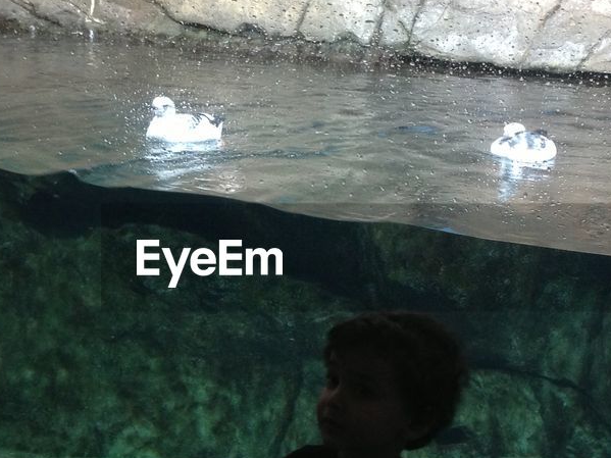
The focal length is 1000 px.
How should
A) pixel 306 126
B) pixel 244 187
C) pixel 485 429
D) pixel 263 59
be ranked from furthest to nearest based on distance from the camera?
pixel 263 59, pixel 306 126, pixel 244 187, pixel 485 429

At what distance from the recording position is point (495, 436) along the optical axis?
2.51 metres

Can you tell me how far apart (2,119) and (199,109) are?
1.21 m

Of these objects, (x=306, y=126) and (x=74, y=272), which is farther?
(x=306, y=126)

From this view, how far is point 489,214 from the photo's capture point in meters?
3.45

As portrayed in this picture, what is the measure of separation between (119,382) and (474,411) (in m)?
1.08

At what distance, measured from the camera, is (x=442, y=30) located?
9.34 meters

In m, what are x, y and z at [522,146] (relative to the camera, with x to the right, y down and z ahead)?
(1.08, -0.41, 4.98)

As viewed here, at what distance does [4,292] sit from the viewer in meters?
3.03

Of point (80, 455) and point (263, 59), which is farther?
point (263, 59)

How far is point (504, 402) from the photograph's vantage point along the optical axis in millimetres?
2511

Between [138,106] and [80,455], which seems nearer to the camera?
[80,455]

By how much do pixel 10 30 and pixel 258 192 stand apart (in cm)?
694

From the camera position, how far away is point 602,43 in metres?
9.07

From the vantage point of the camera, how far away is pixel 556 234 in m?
3.12

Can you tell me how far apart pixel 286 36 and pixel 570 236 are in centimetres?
679

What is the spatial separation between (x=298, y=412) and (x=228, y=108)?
377cm

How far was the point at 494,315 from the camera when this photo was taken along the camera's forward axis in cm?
253

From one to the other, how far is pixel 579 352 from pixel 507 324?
0.27 metres

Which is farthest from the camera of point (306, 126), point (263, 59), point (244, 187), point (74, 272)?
point (263, 59)

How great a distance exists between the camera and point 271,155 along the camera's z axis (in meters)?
4.56

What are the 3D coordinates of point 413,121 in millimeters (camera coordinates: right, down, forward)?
(668, -660, 6195)

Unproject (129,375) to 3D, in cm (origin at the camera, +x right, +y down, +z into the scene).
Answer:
(-51, 43, 289)
